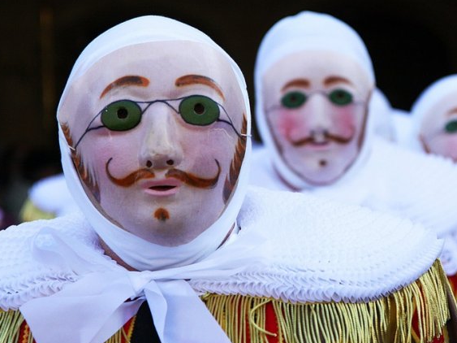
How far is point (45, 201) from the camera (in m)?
5.18
